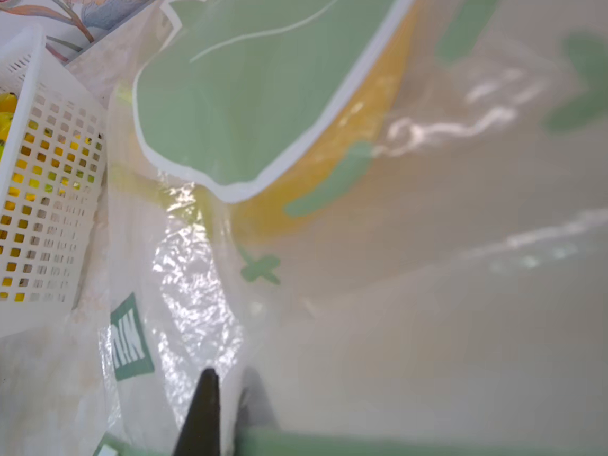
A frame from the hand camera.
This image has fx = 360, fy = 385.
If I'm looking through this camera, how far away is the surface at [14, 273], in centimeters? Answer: 24.4 cm.
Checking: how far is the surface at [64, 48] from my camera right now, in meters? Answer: 0.444 m.
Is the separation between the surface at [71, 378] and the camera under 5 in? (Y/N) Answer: N.
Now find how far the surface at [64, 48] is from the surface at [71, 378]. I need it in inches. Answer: 16.7 in.
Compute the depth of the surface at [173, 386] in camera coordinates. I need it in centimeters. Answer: 21.0 cm.
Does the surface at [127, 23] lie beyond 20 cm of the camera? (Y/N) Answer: Y.
